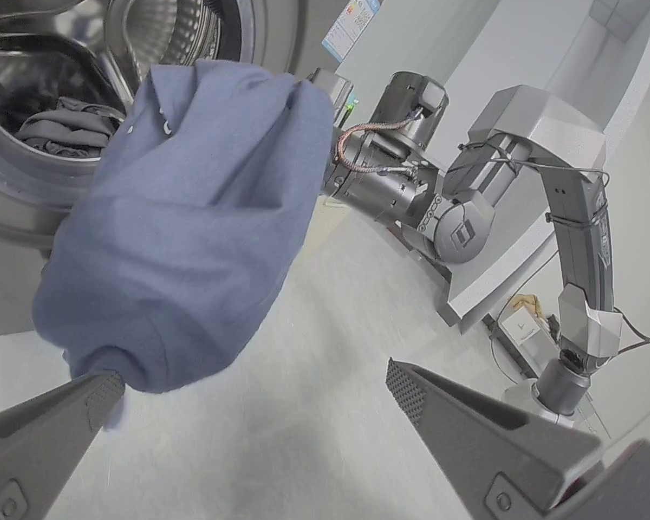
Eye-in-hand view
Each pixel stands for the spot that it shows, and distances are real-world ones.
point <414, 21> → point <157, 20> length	147.8 cm
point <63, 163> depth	23.3 cm
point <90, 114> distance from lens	28.7 cm
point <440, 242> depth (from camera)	23.3 cm
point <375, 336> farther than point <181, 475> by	75.9 cm
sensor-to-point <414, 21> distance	123.2 cm
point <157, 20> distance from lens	34.2 cm
